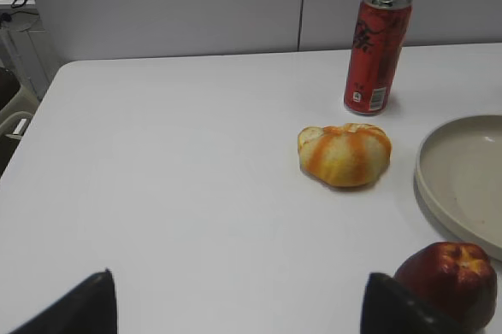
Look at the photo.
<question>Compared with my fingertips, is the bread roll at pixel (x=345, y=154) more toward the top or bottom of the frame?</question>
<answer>The bread roll at pixel (x=345, y=154) is closer to the top edge than the fingertips.</answer>
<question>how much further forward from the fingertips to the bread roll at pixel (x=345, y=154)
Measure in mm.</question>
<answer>That'd be 333 mm.</answer>
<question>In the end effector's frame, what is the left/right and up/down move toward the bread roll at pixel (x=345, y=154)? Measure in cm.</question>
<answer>In the gripper's frame, pointing the fingers straight at the bread roll at pixel (x=345, y=154) calls for a shift of 12 cm right and 4 cm down.</answer>
